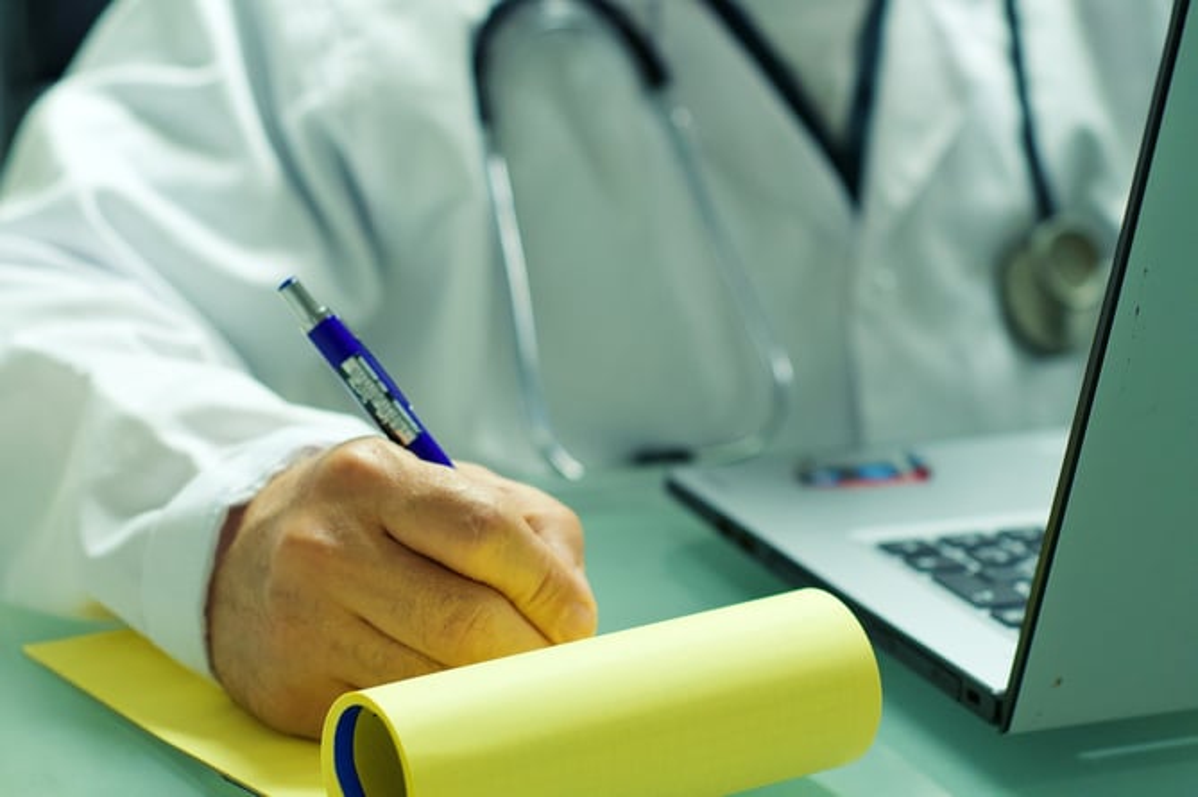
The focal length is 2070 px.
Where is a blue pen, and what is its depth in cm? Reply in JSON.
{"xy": [362, 375], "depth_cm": 60.8}
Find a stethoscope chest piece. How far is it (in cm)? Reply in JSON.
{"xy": [1055, 287], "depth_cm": 93.4}
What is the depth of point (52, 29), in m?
1.04
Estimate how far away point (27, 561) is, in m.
0.70
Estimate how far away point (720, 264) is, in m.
0.94
